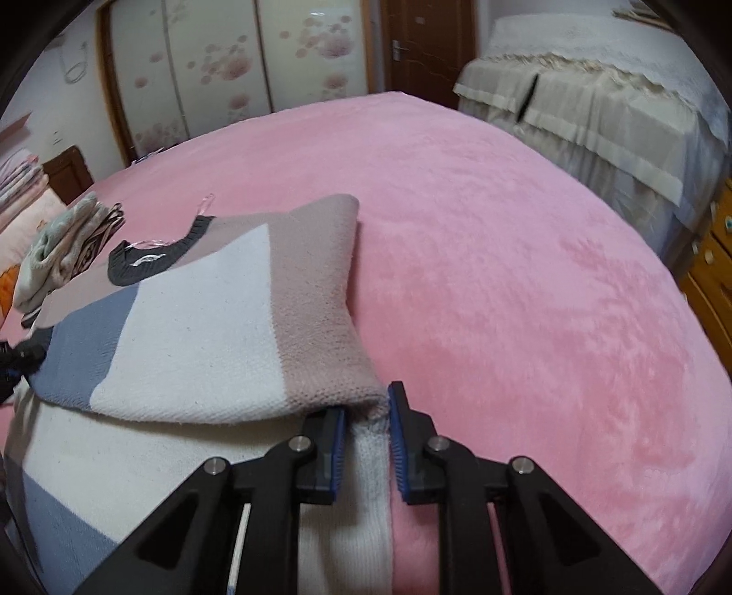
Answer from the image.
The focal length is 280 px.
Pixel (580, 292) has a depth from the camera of 15.9 centimeters.
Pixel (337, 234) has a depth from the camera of 17.3 centimeters.
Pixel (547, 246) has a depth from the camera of 19.3 centimeters.
